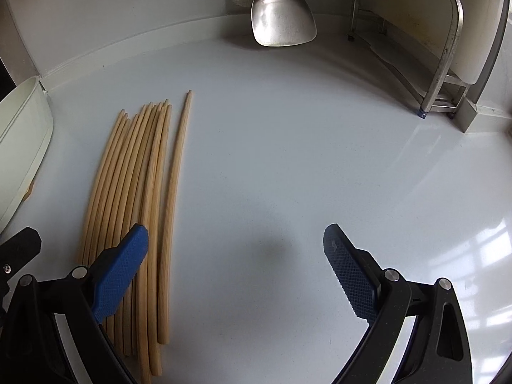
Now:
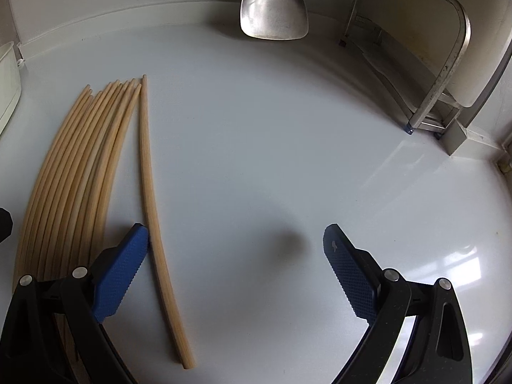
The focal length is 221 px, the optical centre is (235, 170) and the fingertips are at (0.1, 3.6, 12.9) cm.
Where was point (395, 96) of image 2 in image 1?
[405, 83]
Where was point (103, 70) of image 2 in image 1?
[134, 94]
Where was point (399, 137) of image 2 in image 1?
[413, 122]
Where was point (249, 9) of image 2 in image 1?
[259, 20]
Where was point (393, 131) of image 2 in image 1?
[406, 117]
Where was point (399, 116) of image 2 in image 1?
[411, 102]
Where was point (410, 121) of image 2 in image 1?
[422, 106]
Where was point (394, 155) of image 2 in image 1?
[410, 141]
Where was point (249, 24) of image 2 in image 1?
[261, 35]
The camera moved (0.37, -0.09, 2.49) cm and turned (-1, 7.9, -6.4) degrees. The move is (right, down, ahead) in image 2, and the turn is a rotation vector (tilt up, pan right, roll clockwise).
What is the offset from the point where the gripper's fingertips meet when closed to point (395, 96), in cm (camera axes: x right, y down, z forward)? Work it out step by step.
In image 1: (405, 83)
Lens distortion: too large to triangulate
Estimated depth ≈ 20.3 cm
Right of the camera ≈ 19.4 cm
Down from the camera ≈ -8.9 cm
Offset = (right, down, depth) - fingertips = (19.4, -8.9, 20.3) - (0.1, 3.6, 12.9) = (19.3, -12.5, 7.4) cm
Between the fingers? no
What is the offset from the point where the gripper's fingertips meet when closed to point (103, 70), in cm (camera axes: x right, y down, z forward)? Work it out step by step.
In image 1: (134, 94)
Lens distortion: too large to triangulate
Estimated depth ≈ 21.4 cm
Right of the camera ≈ -16.1 cm
Down from the camera ≈ -12.2 cm
Offset = (right, down, depth) - fingertips = (-16.1, -12.2, 21.4) - (0.1, 3.6, 12.9) = (-16.2, -15.8, 8.5) cm
Between the fingers? no
